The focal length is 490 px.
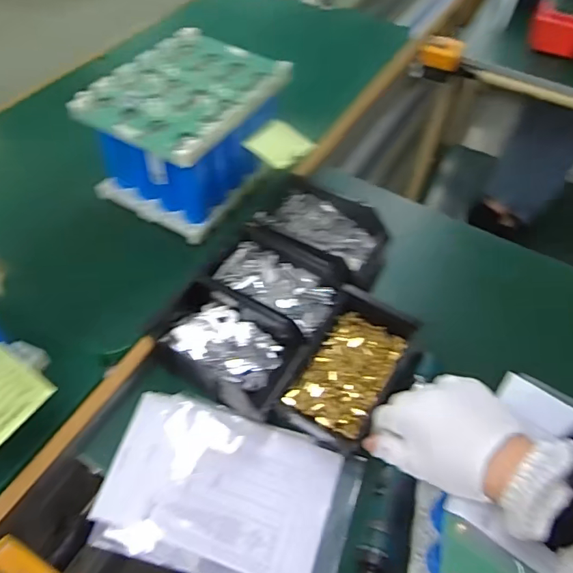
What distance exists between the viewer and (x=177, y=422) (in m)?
0.560

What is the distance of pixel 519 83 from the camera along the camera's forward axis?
45.50 inches

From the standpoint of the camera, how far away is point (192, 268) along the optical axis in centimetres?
65.1

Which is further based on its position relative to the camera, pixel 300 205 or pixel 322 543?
pixel 300 205

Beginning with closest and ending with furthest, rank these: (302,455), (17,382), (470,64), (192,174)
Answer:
(17,382), (302,455), (192,174), (470,64)

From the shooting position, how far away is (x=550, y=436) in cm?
41.1

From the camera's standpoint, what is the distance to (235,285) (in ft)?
2.058

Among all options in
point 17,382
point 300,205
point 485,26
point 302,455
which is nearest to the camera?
point 17,382

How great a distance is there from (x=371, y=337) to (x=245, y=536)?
26.7 centimetres

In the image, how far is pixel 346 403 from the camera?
55.6 cm

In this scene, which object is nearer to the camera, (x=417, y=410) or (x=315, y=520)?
(x=417, y=410)

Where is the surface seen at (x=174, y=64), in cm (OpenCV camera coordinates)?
(-15.6, -30.9, 68.0)

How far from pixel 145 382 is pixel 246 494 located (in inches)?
7.05

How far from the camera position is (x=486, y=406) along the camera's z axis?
38.5 cm

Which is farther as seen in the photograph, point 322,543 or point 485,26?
point 485,26

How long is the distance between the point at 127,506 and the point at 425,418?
32.2 cm

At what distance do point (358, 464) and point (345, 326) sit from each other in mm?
164

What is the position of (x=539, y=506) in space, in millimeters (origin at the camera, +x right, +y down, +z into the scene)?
(172, 150, 329)

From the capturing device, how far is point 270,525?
0.507 metres

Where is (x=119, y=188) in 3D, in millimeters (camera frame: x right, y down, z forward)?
(-241, -141, 704)

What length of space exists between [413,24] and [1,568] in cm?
128.5

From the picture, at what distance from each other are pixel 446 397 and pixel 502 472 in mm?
67

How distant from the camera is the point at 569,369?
2.498 feet
